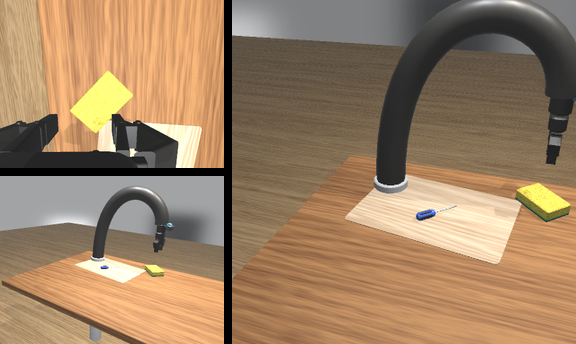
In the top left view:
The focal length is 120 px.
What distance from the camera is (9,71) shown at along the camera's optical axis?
2.626 feet

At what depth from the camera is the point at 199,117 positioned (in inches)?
11.20

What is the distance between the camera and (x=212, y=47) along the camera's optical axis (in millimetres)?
276

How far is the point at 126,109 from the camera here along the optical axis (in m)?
0.263

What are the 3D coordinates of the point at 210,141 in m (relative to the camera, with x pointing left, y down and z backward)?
(-0.245, 0.144, -0.293)

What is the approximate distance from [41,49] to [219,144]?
101.3 cm

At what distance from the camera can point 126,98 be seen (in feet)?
0.758

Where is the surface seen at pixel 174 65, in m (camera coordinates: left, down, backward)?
(-0.136, -0.038, -0.269)

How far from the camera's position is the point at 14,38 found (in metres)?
0.793

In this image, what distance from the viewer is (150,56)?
0.261m

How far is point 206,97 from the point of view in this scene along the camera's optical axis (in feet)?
0.927

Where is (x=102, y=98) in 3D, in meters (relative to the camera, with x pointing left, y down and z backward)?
(0.019, 0.030, -0.226)

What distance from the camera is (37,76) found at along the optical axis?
82.5cm
